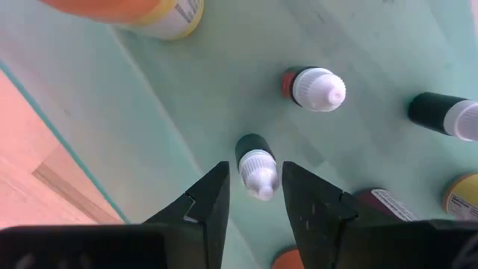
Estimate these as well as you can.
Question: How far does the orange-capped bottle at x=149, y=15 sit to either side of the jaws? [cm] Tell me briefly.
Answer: Maybe 3.4 centimeters to the left.

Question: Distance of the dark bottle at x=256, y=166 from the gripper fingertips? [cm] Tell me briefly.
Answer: Distance is 0.9 centimeters.

